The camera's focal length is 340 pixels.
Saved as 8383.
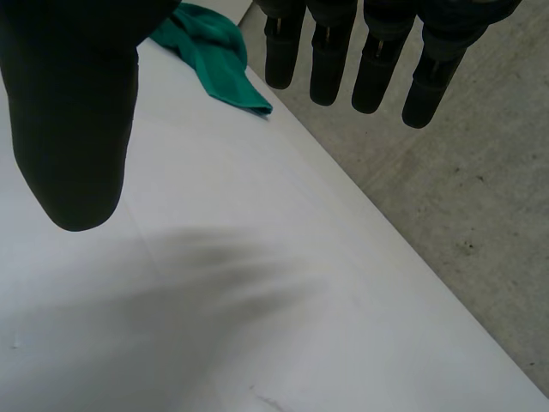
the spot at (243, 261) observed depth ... 26.5 cm
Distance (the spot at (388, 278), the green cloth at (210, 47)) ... 48.1 cm
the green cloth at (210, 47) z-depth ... 59.5 cm
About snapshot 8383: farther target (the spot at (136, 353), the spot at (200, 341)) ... the spot at (200, 341)
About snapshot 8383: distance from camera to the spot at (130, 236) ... 21.2 cm
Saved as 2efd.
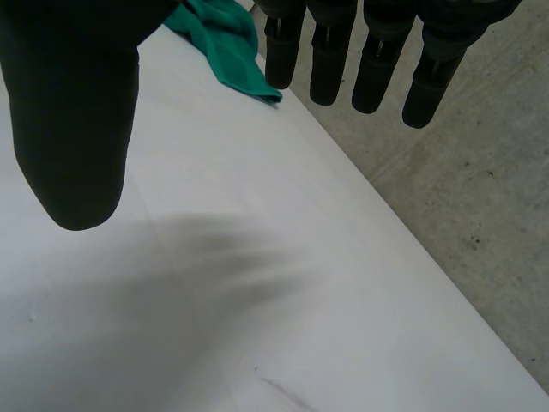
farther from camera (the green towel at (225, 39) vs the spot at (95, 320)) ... the green towel at (225, 39)
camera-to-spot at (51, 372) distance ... 13.2 cm
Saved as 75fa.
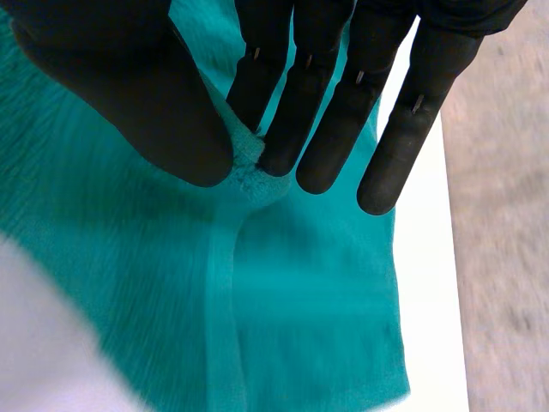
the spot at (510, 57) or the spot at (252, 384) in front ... the spot at (252, 384)
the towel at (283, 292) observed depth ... 21.3 cm
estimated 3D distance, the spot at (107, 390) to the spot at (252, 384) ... 7.9 cm
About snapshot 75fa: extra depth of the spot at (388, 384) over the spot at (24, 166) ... 15.7 cm
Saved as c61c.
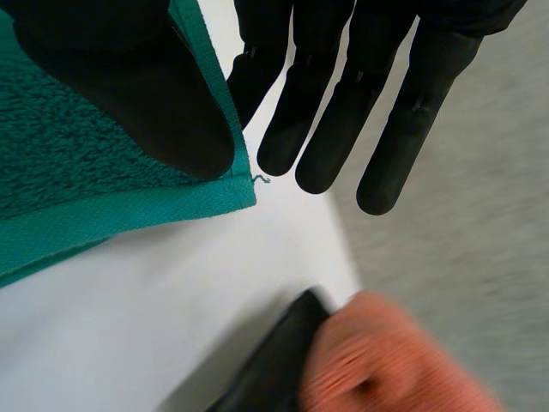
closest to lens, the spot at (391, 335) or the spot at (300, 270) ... the spot at (391, 335)
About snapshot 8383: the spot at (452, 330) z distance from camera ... 45.0 cm
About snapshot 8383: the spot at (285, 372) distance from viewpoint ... 21.0 cm
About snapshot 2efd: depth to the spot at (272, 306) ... 23.8 cm
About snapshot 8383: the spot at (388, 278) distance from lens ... 43.2 cm
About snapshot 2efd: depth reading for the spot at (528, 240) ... 53.9 cm
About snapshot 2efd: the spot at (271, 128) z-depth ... 51.1 cm
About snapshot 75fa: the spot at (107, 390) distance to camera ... 13.2 cm
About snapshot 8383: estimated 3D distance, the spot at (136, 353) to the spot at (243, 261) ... 11.6 cm
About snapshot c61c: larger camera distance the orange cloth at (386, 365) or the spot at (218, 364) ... the spot at (218, 364)
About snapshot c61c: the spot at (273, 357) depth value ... 21.9 cm
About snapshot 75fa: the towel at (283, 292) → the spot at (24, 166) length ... 15.0 cm
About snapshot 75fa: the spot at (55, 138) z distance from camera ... 13.5 cm
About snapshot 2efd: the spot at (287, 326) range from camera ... 23.4 cm
